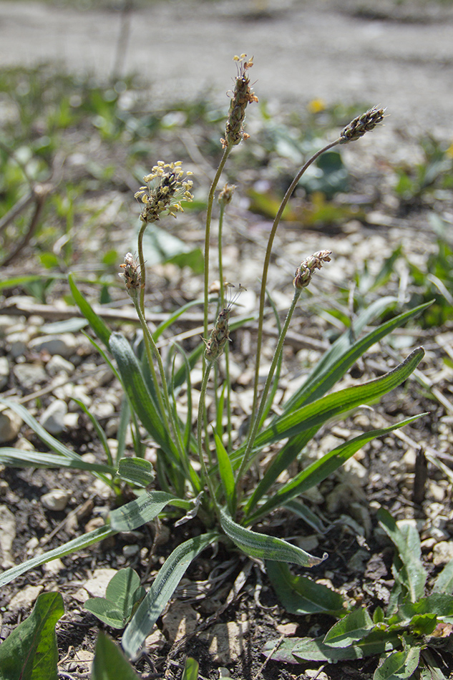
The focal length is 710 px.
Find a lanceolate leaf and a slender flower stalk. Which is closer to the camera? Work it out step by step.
Lanceolate leaf: at (321, 415), depth: about 35.5 cm
Slender flower stalk: at (343, 139), depth: about 28.2 cm
Depths: 28.2 < 35.5
Answer: slender flower stalk
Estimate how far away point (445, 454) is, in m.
0.430
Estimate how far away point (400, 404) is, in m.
0.466
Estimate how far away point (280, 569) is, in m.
0.361
